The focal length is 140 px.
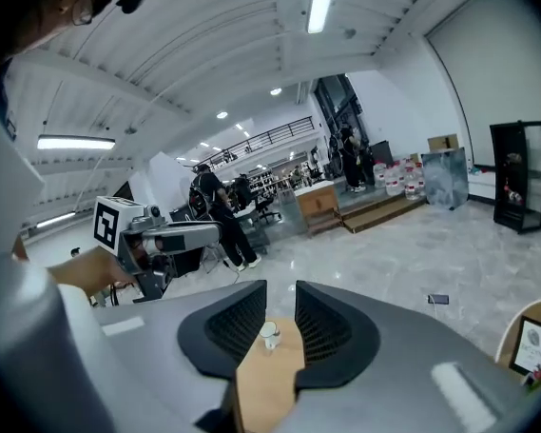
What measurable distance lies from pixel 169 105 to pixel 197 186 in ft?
5.018

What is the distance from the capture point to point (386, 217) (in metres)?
1.770

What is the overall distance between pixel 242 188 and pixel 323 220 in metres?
1.879

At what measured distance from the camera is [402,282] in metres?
0.858

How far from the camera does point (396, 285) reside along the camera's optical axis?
87.0cm

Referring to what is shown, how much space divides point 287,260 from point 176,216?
9.065 feet

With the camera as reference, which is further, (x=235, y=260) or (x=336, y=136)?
(x=336, y=136)

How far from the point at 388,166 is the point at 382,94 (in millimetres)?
1719

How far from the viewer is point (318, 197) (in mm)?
2126

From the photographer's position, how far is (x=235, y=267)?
2.407m

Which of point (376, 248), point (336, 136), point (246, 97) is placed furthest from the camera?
point (336, 136)

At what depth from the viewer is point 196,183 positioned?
5.756 ft

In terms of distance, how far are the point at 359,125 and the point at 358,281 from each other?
4.828m

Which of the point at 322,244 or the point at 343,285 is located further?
the point at 322,244

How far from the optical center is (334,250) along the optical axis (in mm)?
1753

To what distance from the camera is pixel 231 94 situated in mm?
2078

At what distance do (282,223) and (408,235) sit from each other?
206.0 cm

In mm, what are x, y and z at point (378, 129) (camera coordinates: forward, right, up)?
(2729, 2697, 2189)

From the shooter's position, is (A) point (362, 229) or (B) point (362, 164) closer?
(A) point (362, 229)

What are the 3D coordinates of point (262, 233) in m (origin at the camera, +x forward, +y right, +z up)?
(2.817, -0.151, -0.336)

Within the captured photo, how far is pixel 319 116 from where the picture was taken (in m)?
4.833

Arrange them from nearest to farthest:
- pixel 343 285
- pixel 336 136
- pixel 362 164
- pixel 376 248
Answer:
pixel 343 285
pixel 376 248
pixel 336 136
pixel 362 164

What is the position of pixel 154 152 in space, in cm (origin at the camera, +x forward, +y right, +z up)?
(256.1, -256.6, 137.7)
